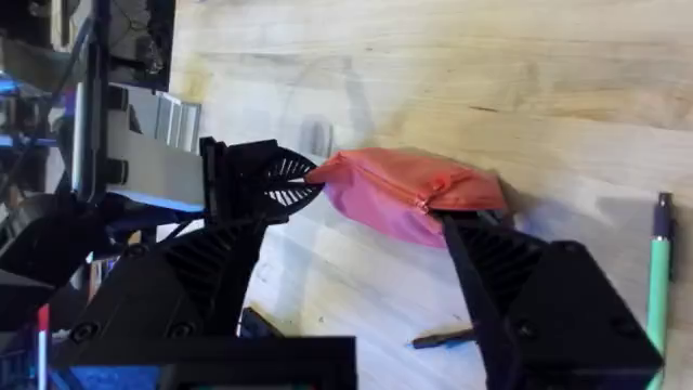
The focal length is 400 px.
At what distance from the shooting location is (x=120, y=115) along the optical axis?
1.106 ft

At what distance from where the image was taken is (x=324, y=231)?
552 mm

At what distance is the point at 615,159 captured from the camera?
12.13 inches

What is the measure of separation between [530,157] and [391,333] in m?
0.257

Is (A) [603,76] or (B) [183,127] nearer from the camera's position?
(A) [603,76]

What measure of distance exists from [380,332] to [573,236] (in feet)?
0.827

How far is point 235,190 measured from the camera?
41.1 cm

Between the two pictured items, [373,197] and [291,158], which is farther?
[291,158]

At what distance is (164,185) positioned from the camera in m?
0.360

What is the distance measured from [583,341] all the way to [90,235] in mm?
430

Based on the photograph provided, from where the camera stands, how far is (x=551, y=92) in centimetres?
34.0

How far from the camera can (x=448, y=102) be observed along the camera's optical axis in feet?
1.349

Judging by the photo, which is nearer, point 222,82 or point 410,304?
point 410,304

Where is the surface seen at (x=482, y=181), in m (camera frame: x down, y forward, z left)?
(-0.007, 0.348, -0.115)

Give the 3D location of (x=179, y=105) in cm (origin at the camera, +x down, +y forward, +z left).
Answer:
(-17.4, 82.8, 35.9)

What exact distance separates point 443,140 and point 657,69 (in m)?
0.183

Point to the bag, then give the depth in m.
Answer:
(406,195), 0.345 m

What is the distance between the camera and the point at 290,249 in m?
0.608
